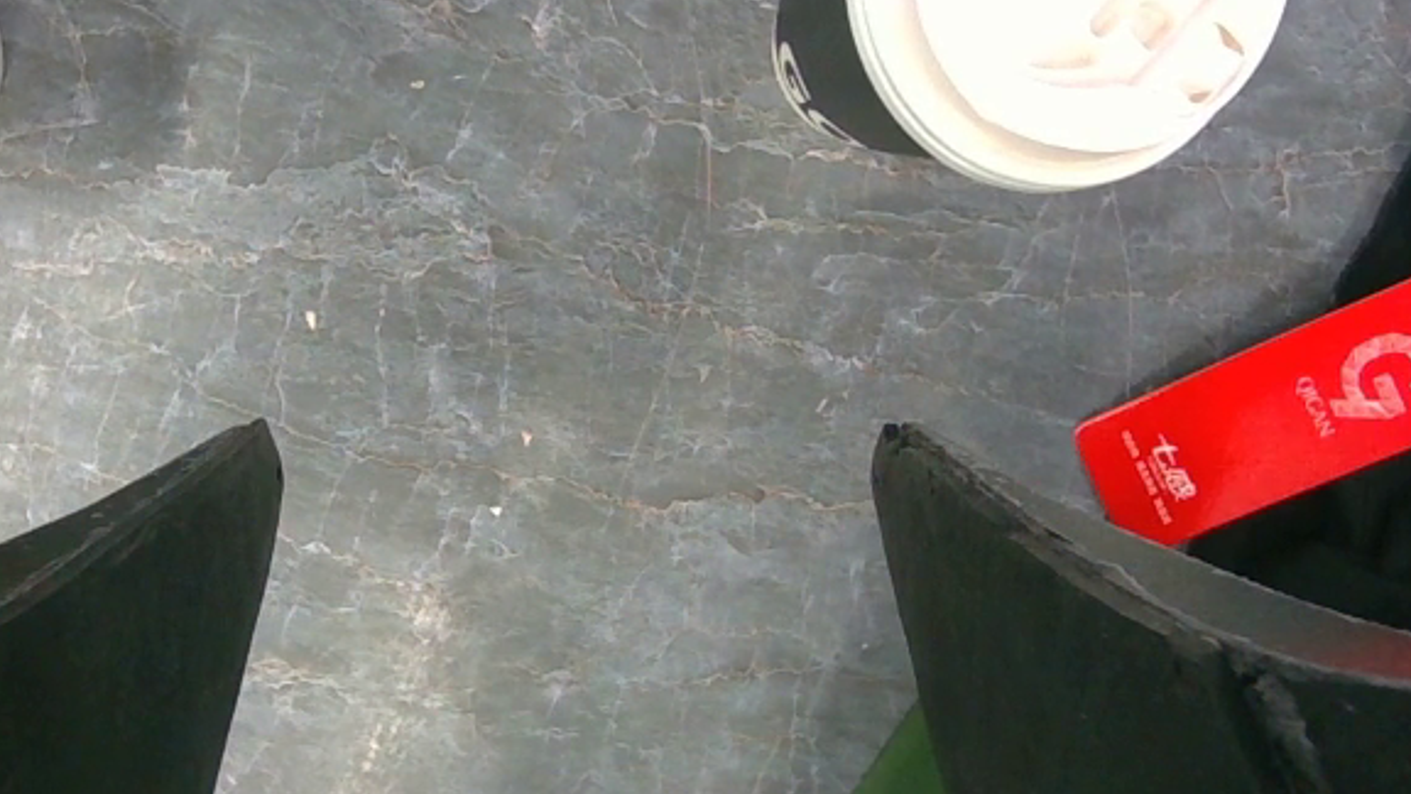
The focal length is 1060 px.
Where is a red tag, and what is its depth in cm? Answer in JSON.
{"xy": [1380, 378], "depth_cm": 32.6}
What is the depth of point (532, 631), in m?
0.33
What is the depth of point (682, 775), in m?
0.34
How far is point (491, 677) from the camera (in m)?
0.33
